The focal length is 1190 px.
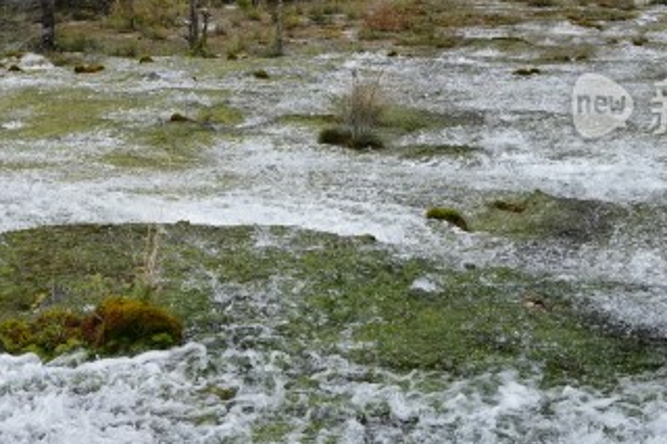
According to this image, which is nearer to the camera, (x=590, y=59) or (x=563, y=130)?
(x=563, y=130)

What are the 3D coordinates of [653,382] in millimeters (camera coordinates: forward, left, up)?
(6287, -1582, -787)

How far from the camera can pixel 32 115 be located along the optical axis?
13.2 meters

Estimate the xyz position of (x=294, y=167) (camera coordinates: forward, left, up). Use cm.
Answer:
(1096, 36, 50)

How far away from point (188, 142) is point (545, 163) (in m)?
3.48

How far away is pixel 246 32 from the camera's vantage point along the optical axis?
23.3 m

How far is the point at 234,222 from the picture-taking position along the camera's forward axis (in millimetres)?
8812

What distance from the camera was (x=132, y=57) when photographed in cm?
1971

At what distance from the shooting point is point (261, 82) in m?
16.6

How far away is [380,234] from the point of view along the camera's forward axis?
8711mm

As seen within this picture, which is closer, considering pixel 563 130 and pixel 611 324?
pixel 611 324

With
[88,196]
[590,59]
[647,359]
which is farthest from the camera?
[590,59]

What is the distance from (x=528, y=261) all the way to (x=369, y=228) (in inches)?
47.1

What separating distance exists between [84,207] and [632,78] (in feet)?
33.7

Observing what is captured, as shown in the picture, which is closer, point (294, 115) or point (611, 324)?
point (611, 324)

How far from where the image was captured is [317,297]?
731cm

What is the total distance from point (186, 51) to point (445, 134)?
8.92m

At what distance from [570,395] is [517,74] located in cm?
1200

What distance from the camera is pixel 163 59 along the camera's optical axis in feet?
63.5

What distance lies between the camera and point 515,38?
22.4 metres

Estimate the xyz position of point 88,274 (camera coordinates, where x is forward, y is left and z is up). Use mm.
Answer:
(7474, 1546, -331)

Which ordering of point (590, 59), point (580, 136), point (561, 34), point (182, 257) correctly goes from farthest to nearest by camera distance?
point (561, 34), point (590, 59), point (580, 136), point (182, 257)

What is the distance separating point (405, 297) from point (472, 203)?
2.55 metres
